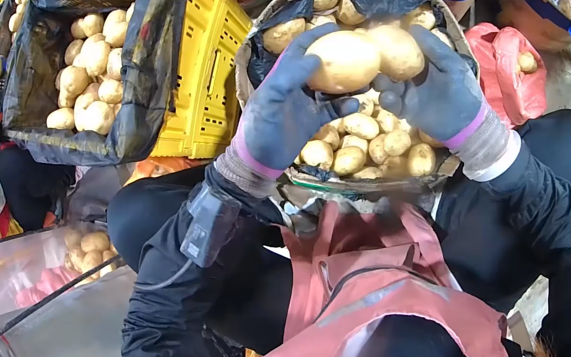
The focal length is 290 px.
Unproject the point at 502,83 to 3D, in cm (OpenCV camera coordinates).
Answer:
(45.3, -21.2, 47.1)

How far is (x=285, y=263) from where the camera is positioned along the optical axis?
467 mm

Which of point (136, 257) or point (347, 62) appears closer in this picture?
point (347, 62)

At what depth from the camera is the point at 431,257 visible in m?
0.433

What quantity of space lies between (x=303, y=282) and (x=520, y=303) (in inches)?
35.02

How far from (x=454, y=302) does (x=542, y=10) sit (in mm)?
697

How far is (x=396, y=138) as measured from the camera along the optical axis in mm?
542

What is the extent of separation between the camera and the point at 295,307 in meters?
0.416

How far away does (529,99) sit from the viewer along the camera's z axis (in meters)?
0.537

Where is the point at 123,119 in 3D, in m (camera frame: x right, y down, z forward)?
(-0.252, -0.090, 0.393)

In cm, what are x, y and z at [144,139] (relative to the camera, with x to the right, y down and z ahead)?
(-22.8, -6.2, 42.7)

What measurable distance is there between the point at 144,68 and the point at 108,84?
240 millimetres

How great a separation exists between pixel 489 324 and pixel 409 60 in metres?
0.287

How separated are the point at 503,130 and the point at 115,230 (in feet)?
1.565

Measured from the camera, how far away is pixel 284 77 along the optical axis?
0.231 meters

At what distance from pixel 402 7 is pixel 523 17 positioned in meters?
0.395

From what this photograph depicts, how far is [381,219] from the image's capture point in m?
0.725

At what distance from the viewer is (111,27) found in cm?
56.1

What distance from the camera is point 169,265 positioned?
0.907 feet
